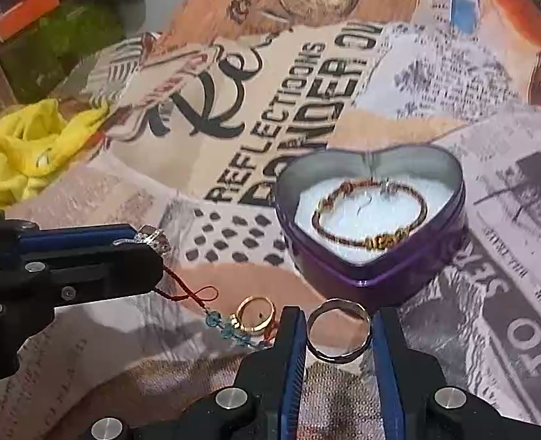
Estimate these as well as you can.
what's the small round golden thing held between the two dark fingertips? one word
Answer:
ring
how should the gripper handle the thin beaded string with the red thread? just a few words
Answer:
grip it gently, don't yank it
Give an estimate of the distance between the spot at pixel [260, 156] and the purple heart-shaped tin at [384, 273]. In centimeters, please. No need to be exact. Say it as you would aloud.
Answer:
seventeen centimetres
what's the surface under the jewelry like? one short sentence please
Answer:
it's a fabric printed with words and patterns.
